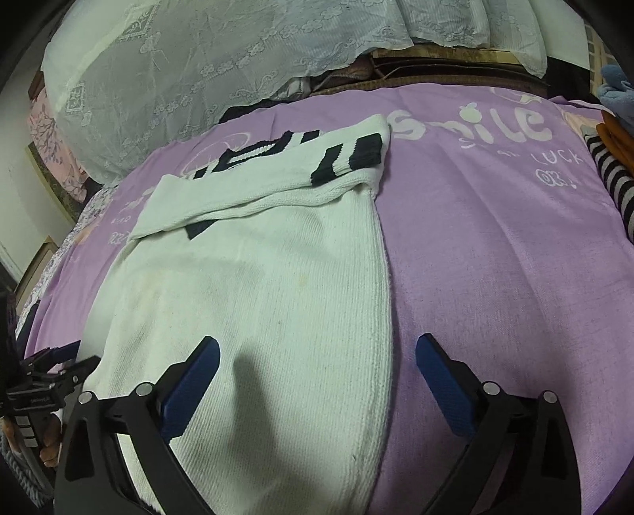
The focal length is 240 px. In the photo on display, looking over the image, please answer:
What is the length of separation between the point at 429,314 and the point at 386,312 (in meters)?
0.02

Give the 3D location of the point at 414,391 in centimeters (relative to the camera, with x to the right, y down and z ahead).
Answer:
(4.1, 5.2, 9.0)

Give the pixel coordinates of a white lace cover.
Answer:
[197,52]

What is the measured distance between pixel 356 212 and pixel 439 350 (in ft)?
0.36

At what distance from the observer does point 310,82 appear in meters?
0.52

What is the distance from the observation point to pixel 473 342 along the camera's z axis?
0.09 metres

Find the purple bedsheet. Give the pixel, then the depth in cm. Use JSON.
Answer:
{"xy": [495, 258], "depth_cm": 11.1}

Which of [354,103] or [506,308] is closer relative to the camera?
[506,308]

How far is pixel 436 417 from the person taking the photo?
7.9cm

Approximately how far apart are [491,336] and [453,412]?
47 mm

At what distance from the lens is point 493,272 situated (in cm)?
10.7

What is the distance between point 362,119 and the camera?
0.29m

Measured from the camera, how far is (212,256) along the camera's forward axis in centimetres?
17.9

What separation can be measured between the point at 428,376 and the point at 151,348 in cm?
16.4

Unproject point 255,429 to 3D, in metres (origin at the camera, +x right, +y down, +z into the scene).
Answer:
(-0.029, 0.073, 0.092)

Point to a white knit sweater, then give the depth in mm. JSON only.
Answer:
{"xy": [258, 297], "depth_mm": 139}

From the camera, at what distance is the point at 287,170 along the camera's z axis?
235 millimetres

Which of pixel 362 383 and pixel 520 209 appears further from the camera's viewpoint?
pixel 520 209

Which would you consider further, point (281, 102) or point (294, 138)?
point (281, 102)

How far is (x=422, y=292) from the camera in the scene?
11.8cm
